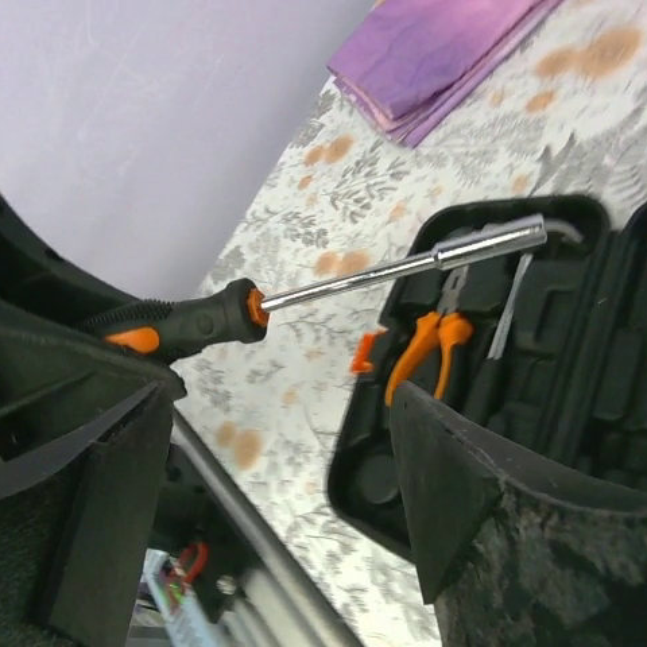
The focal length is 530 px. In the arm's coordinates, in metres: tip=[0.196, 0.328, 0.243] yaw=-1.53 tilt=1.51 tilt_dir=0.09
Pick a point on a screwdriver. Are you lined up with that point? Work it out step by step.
Screwdriver: at (162, 330)
Spot straight below the gripper: (577, 542)
Error right in the picture ≈ -0.056 m
Error up in the picture ≈ 0.046 m
Picture right, in the arm's axes = (cos(yaw), sin(yaw)) = (cos(-1.53), sin(-1.53)) = (0.041, -0.999)
Picture up, in the arm's axes = (-sin(yaw), cos(yaw)) = (0.999, 0.041)
Move = error right × picture right + error up × picture up = -0.056 × (0.041, -0.999) + 0.046 × (0.999, 0.041) = (0.044, 0.058) m
New position = tip + move = (0.196, 0.328) + (0.044, 0.058) = (0.240, 0.386) m
Distance to move = √(0.044² + 0.058²) = 0.073 m
Lined up (within 0.02 m)? 0.073 ≥ 0.02, so no
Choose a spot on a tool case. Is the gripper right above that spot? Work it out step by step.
Tool case: at (603, 394)
Spot straight below the gripper: (577, 542)
Error right in the picture ≈ 0.044 m
Error up in the picture ≈ 0.065 m
Picture right, in the arm's axes = (cos(yaw), sin(yaw)) = (cos(-1.53), sin(-1.53)) = (0.041, -0.999)
Picture up, in the arm's axes = (-sin(yaw), cos(yaw)) = (0.999, 0.041)
Move = error right × picture right + error up × picture up = 0.044 × (0.041, -0.999) + 0.065 × (0.999, 0.041) = (0.067, -0.041) m
New position = tip + move = (0.196, 0.328) + (0.067, -0.041) = (0.263, 0.287) m
Distance to move = √(0.067² + (-0.041)²) = 0.079 m
Lined up (within 0.02 m)? 0.079 ≥ 0.02, so no
